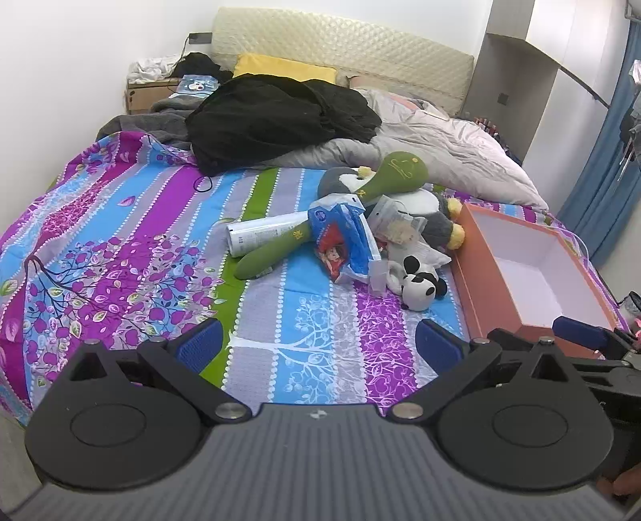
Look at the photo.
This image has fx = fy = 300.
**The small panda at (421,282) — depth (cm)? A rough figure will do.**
roughly 46 cm

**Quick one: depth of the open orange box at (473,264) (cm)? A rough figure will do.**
roughly 50 cm

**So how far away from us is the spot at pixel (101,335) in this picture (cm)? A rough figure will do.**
roughly 32 cm

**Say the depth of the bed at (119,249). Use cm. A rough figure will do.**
roughly 46 cm

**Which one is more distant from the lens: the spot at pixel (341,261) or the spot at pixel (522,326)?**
the spot at pixel (341,261)

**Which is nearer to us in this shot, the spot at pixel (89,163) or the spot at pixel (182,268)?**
the spot at pixel (182,268)

